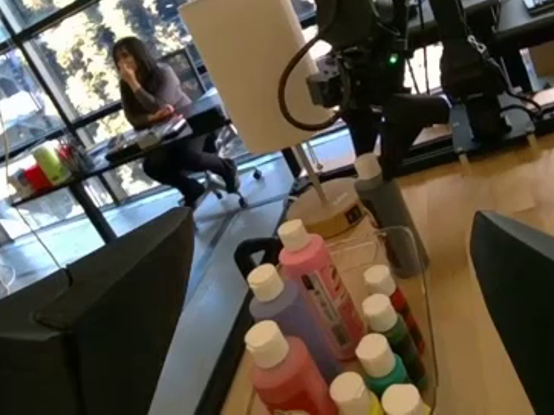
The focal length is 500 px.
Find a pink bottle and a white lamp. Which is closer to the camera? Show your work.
Pink bottle: at (285, 375), depth ~ 36.3 cm
White lamp: at (241, 19), depth ~ 68.6 cm
Compare the depths: 36.3 < 68.6
Closer: pink bottle
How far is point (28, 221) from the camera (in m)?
4.342
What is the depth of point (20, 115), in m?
4.106
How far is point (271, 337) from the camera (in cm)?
36.8
